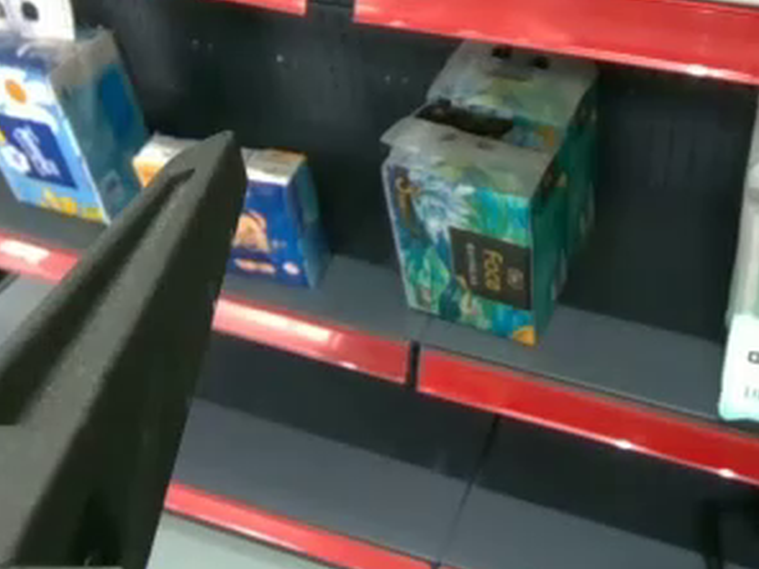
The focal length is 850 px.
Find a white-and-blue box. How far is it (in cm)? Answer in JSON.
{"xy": [47, 96], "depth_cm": 79.1}
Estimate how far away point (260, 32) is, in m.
0.944
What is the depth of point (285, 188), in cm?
74.5
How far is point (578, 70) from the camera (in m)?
0.758
